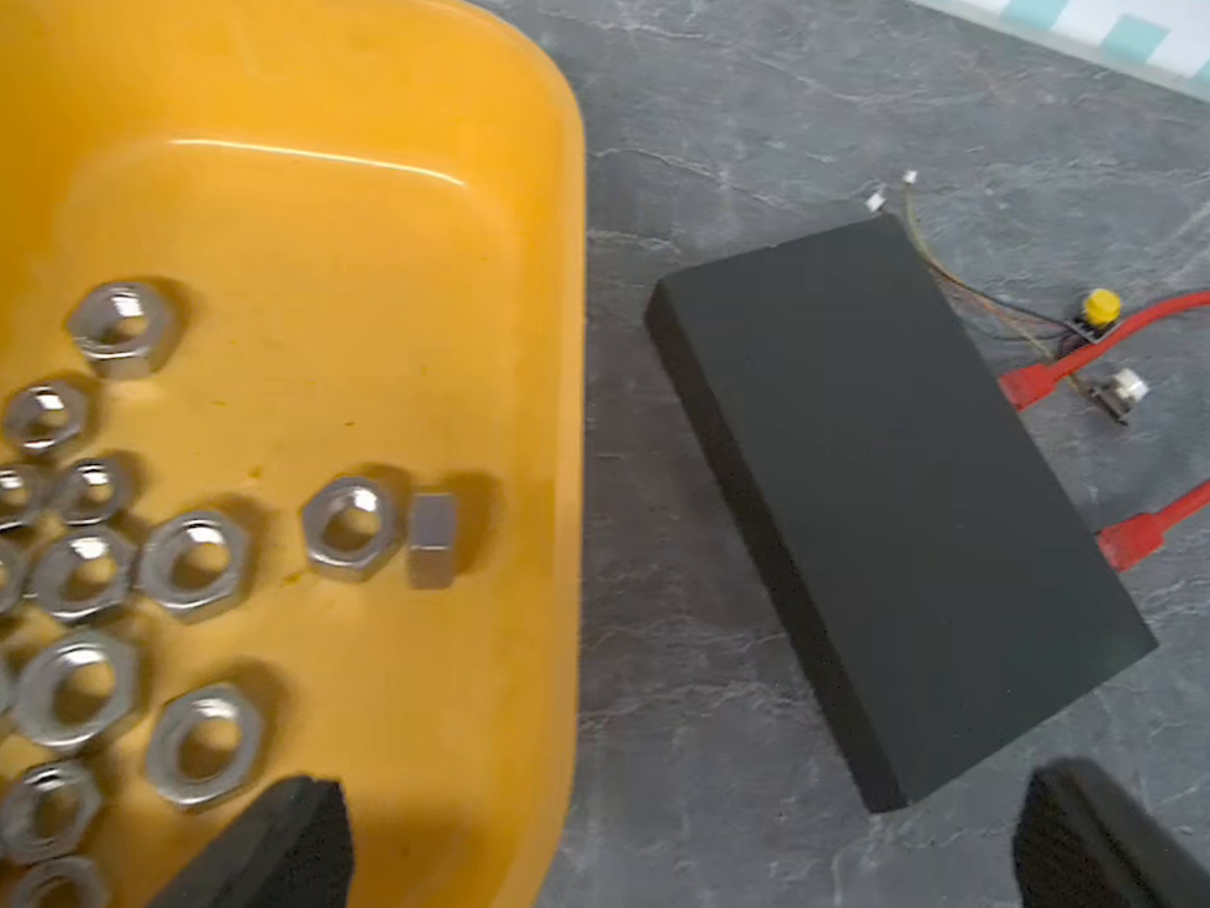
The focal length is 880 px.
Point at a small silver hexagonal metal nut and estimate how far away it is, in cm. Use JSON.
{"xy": [349, 520], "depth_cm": 24.7}
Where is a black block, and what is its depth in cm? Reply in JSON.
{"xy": [950, 602], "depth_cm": 25.8}
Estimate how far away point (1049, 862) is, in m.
0.088
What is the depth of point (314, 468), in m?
0.252
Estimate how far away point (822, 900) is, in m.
0.235
